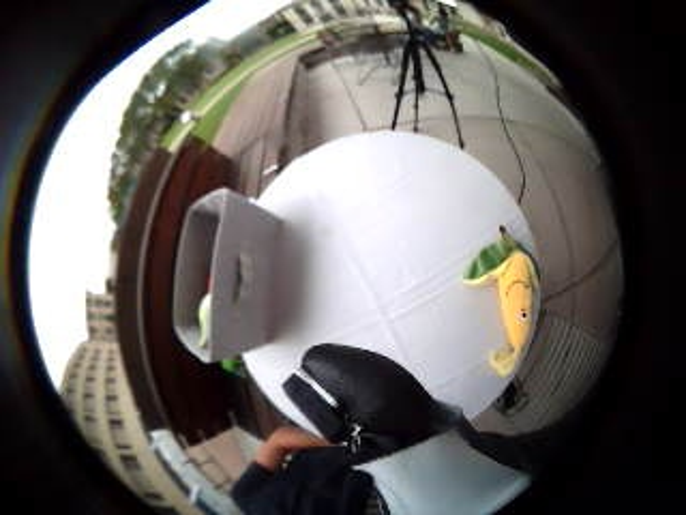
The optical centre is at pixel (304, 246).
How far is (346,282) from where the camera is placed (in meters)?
0.31

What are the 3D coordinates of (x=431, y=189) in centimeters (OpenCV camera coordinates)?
(23.9, -10.7, 25.4)

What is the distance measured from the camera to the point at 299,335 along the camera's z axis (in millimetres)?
335

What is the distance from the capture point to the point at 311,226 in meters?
0.37

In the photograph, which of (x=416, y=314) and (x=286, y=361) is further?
(x=286, y=361)

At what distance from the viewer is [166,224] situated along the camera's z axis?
92.8cm

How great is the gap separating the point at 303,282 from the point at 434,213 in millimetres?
291

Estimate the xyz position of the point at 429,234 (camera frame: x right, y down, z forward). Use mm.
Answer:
(220, -20, 249)

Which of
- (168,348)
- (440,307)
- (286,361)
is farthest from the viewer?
(168,348)

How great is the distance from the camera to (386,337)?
257mm

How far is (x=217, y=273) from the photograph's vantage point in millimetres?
277

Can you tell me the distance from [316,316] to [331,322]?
0.111 ft

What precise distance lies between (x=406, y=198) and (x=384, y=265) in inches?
5.22

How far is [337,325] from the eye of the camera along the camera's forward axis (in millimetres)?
303

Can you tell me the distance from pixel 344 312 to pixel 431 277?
0.17 m

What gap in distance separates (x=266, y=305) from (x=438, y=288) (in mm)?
357

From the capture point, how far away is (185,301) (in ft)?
1.29

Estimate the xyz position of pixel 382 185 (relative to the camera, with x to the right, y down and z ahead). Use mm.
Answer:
(155, -122, 301)

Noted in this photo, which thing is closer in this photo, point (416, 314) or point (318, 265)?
point (416, 314)

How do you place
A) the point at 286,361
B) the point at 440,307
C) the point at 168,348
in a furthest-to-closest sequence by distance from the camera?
1. the point at 168,348
2. the point at 286,361
3. the point at 440,307

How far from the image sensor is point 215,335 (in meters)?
0.26

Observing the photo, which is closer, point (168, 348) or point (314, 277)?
point (314, 277)

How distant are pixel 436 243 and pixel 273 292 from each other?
1.167 feet
